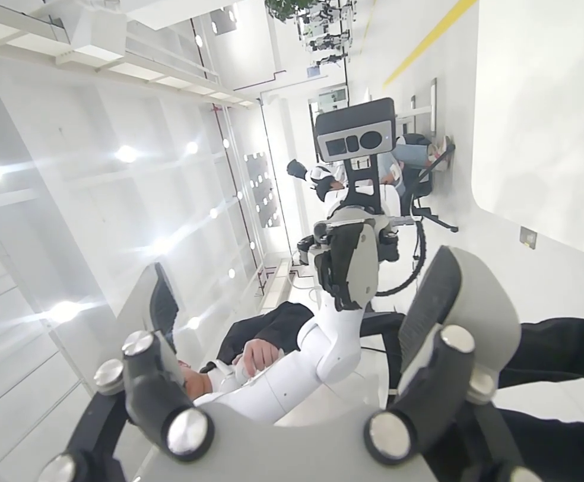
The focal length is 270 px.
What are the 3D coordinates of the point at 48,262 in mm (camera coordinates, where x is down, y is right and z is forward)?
(347, -3924, 4243)

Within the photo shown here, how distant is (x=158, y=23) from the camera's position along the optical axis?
16.545 ft

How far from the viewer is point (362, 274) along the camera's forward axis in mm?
188

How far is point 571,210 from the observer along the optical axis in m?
0.291

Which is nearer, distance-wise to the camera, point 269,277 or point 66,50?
point 66,50

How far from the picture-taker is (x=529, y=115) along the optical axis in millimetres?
344

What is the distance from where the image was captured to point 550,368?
2.066ft

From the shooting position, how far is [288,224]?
25.667 ft

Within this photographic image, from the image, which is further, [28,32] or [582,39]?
[28,32]

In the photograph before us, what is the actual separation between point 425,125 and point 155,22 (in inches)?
211.64

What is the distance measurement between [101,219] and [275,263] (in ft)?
15.409

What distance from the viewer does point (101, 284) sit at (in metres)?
4.540

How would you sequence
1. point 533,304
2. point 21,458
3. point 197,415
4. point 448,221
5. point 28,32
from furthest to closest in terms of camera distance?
point 28,32 → point 21,458 → point 448,221 → point 533,304 → point 197,415

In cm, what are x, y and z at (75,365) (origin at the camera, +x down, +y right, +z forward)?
(204.9, -356.4, 428.6)

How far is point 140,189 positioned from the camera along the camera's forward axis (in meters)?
5.311

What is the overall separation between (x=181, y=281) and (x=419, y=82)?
5.449 metres

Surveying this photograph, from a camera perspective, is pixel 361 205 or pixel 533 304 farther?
pixel 533 304

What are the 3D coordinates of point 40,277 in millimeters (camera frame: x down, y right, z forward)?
(583, -3982, 4149)

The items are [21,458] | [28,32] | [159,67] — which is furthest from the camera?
[159,67]

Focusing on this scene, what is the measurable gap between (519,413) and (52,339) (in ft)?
18.803

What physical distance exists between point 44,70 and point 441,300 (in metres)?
6.626

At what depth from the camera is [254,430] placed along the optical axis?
6.0 cm

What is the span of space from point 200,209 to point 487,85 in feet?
21.713
